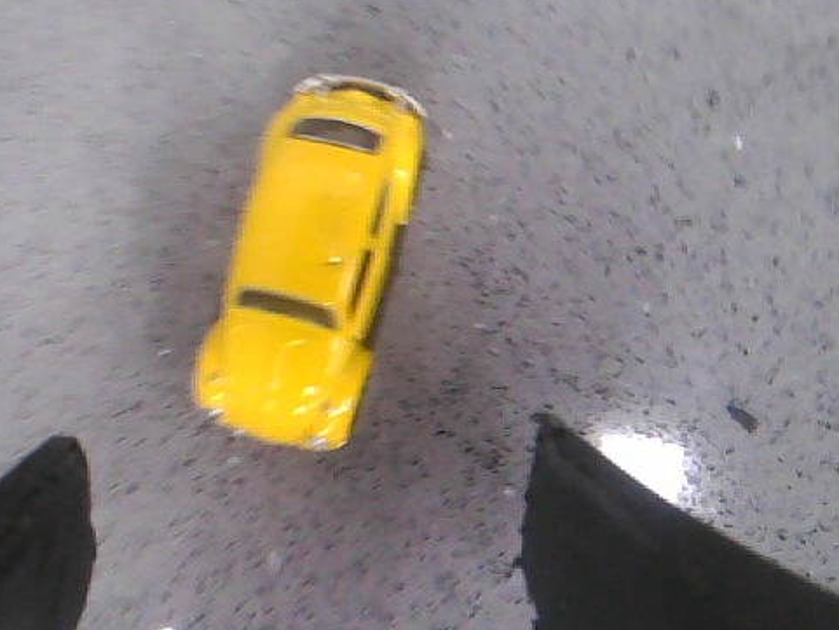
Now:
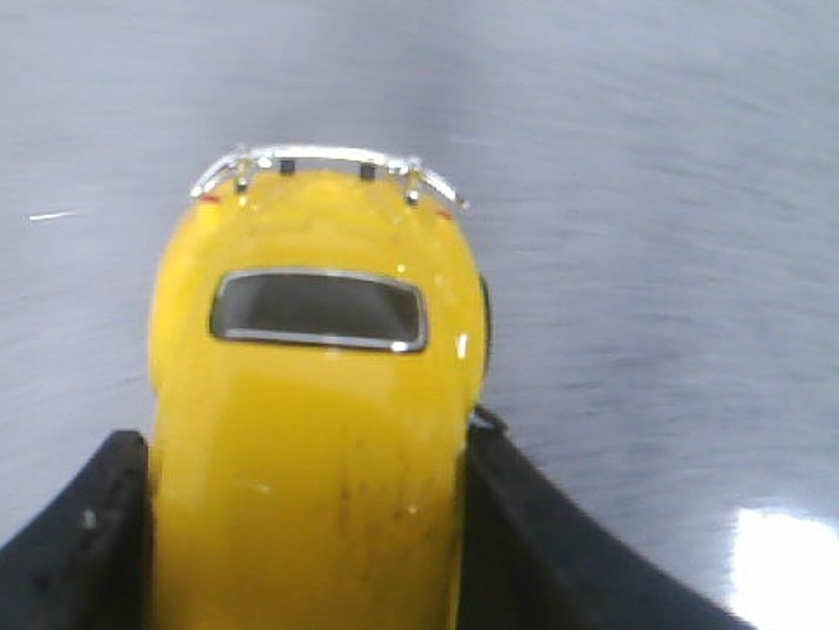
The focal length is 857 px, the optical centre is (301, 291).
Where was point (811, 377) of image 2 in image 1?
[473, 143]
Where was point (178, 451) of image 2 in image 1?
moved
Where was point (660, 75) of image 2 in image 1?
out of view
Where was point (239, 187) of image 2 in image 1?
moved
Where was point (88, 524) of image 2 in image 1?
on the gripper
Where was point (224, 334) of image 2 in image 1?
moved
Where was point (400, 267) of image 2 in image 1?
moved
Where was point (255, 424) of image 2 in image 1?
moved
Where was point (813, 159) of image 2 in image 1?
out of view
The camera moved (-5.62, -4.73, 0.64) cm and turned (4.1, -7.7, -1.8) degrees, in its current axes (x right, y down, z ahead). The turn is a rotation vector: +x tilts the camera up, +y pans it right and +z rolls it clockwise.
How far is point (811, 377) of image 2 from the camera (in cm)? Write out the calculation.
Match in image 1: (473, 143)
Lens distortion: small
Without the rotation = (473, 143) rotated by (-4.1, 7.7, 1.8) degrees = (598, 209)
Shift in x = 598 − 811 = -213 px
Pixels from centre = 598 − 301 = 297 px
Depth = (focal length × move right − pixels from centre × move ahead) ÷ shift = (857 × (-5.62) − 297 × 0.64) ÷ (-213) = (-4816.34 − 190.08) ÷ (-213) = -5006.42 ÷ (-213) = 23.5 cm
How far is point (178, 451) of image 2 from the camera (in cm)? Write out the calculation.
Match in image 1: it moved, so can't triangulate
Depth by eye ≈ 11.1 cm
